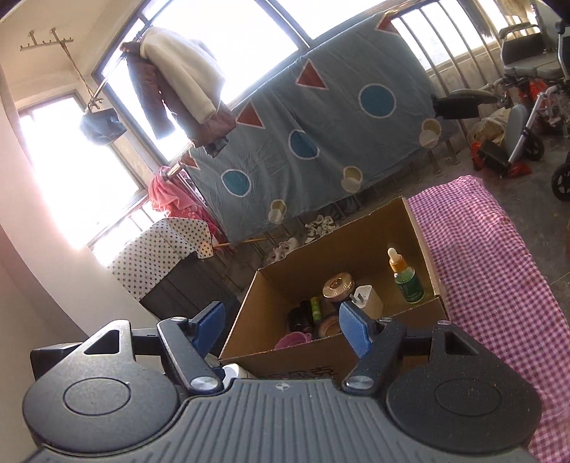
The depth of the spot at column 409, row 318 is 21.2 centimeters.
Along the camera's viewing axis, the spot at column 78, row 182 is 153.8 centimeters out.
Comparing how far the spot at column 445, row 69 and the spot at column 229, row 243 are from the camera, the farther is the spot at column 229, row 243.
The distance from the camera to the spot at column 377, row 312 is 35.6 centimeters.
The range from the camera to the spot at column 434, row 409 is 4.3 centimeters.
